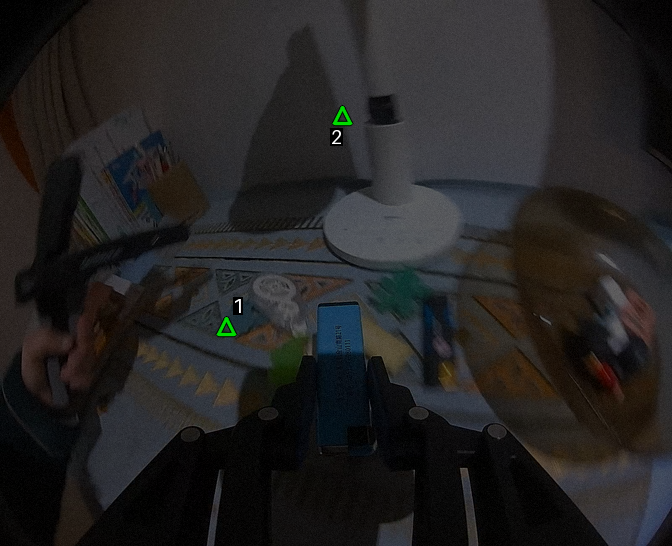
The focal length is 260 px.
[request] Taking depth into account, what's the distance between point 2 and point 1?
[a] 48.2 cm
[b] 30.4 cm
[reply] b
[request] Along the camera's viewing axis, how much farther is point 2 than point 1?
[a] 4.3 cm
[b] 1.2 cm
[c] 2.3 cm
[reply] a
